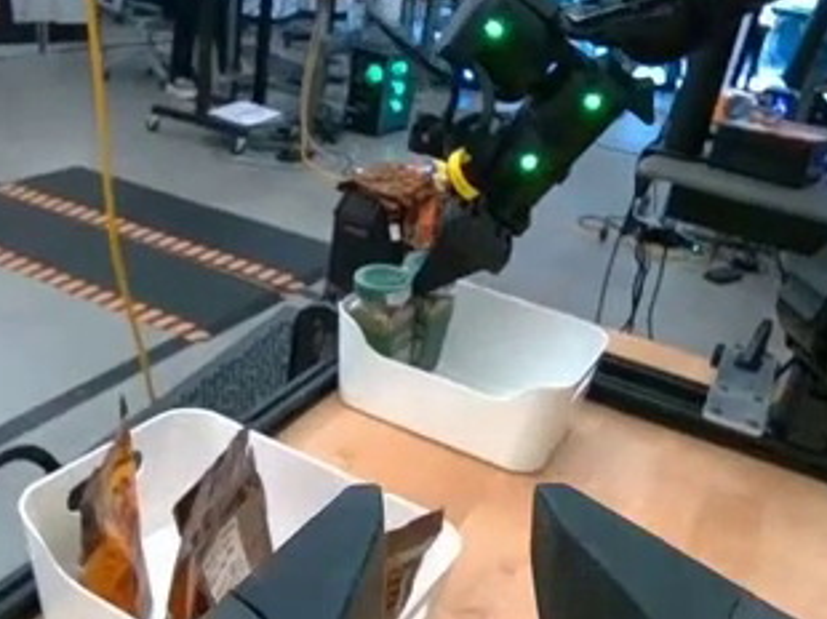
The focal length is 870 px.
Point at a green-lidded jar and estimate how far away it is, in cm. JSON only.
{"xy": [380, 310], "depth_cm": 67.0}
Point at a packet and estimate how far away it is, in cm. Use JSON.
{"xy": [220, 508], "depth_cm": 38.3}
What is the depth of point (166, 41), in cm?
553.2
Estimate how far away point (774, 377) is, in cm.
81.6
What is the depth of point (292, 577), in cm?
7.7
